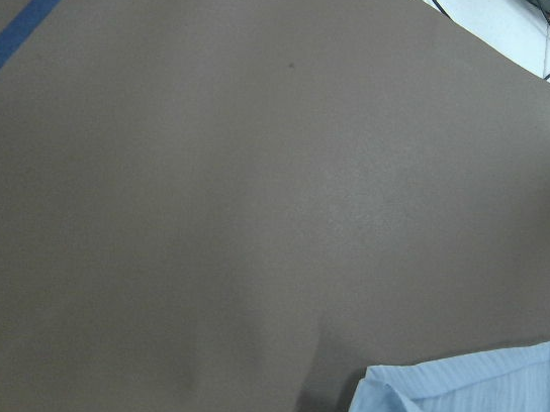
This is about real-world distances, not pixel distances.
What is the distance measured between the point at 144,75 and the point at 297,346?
0.485 feet

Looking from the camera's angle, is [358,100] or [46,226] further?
[358,100]

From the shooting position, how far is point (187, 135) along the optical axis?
0.740 ft

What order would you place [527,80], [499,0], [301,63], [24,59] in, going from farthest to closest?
[499,0], [527,80], [301,63], [24,59]

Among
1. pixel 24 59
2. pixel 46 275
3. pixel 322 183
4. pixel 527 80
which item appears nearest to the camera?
pixel 46 275

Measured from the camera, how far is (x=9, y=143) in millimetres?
191

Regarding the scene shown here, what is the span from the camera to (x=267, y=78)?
257 millimetres

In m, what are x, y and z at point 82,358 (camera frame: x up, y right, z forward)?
(-0.058, -0.072, 0.176)

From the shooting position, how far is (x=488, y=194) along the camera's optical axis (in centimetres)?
29.3

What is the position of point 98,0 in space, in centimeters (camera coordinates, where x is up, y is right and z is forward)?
(10.3, -8.8, 23.2)

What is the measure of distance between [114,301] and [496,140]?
0.850 feet

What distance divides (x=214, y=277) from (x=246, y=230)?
2.7 cm

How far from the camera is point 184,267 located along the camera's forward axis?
20.3 centimetres

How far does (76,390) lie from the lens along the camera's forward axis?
171 mm

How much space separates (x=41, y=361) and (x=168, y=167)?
95 mm

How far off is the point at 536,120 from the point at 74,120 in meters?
0.306

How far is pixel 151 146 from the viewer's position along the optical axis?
0.216m

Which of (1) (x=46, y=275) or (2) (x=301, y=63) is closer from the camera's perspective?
(1) (x=46, y=275)

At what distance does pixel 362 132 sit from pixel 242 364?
0.475 ft

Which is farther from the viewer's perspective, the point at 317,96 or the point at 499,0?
the point at 499,0

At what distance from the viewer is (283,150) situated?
245mm

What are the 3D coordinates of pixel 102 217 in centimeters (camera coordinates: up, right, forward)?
(-0.5, -7.3, 19.6)

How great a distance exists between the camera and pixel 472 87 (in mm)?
324
